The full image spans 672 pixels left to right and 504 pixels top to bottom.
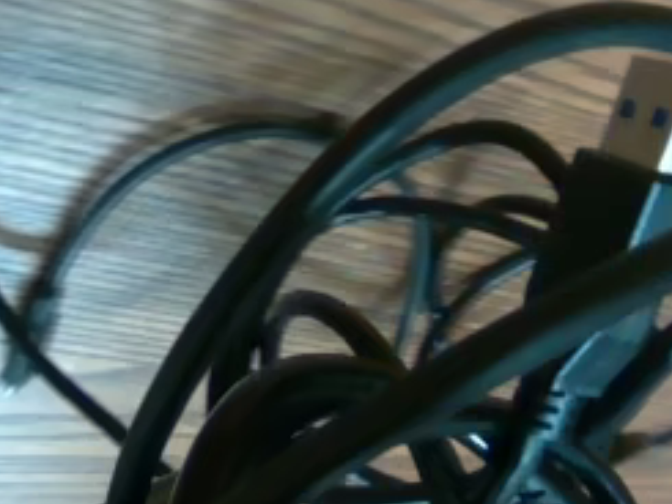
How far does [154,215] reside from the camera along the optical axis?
0.215m

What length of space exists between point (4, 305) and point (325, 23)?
106 mm

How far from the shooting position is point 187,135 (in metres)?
0.203

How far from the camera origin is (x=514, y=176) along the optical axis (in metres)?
0.237

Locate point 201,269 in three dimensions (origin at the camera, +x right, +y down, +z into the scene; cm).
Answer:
(-3.5, 0.5, 23.0)

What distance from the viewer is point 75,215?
0.209 m

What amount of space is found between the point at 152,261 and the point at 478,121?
0.283ft

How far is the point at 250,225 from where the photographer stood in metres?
0.224

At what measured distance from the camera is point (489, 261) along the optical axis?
0.254 metres

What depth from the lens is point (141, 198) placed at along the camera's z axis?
0.211 meters

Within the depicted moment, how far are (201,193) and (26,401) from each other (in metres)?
0.086

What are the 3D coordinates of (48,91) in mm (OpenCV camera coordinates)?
(-62, -35, 187)

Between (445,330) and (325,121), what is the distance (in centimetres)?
8.1

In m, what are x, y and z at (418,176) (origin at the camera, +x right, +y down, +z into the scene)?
(0.019, -0.019, 0.230)

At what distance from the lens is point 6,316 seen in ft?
0.729

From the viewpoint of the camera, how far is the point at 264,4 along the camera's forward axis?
18.8 centimetres
